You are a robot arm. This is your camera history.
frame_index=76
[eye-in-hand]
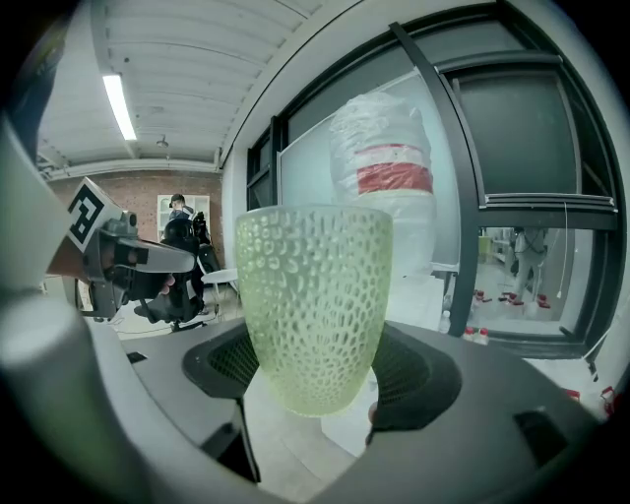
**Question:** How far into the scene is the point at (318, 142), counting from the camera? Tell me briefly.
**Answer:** Around 3.9 feet.

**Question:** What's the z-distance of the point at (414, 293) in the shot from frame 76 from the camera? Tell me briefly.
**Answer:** 0.9 feet, roughly.

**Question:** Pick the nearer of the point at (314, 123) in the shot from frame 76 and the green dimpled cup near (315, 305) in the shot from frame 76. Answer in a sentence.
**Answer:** The green dimpled cup near (315, 305) in the shot from frame 76 is nearer the lens.

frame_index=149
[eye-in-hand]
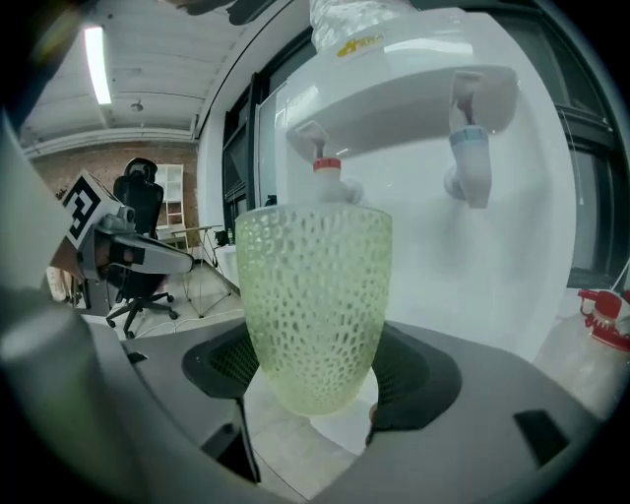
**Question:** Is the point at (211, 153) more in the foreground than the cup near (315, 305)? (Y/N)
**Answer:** N

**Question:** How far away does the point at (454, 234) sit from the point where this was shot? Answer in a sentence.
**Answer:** I'd estimate 0.3 feet.

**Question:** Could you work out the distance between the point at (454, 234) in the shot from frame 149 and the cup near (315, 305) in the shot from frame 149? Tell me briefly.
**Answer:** About 0.4 feet apart.

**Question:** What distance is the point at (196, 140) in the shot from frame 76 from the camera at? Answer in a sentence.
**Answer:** I'd estimate 6.5 feet.

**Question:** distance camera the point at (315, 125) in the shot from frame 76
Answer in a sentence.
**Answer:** Its depth is about 3.9 feet.

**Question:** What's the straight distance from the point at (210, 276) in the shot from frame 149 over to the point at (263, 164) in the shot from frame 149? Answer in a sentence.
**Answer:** My estimate is 5.3 feet.

